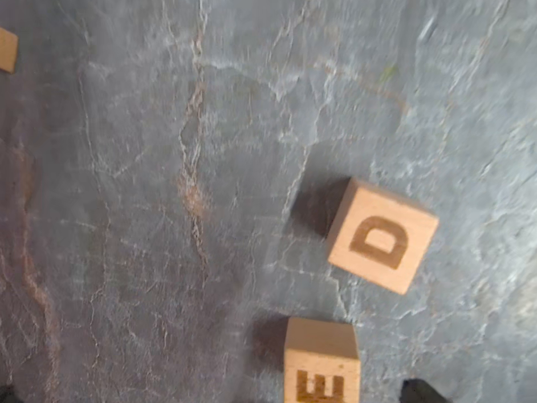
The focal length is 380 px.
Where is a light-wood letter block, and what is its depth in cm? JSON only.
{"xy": [381, 232], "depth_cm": 14.1}
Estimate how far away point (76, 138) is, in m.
0.204
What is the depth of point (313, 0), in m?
0.164
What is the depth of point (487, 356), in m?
0.163
